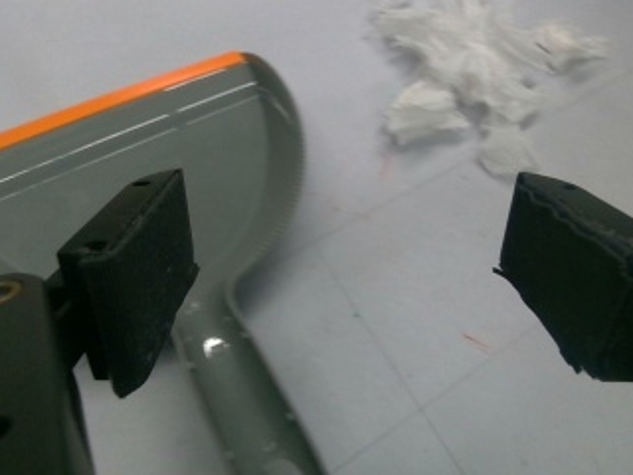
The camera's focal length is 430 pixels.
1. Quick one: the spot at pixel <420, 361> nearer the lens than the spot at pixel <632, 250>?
Nope
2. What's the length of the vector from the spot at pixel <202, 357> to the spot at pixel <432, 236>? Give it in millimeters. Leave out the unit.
126
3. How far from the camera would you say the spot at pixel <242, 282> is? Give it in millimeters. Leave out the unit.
205
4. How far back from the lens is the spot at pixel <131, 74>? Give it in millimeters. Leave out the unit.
253
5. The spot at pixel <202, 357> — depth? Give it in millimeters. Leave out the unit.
190
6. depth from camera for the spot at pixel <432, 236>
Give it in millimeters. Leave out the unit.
221
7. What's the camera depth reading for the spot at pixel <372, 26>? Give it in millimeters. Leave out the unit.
280
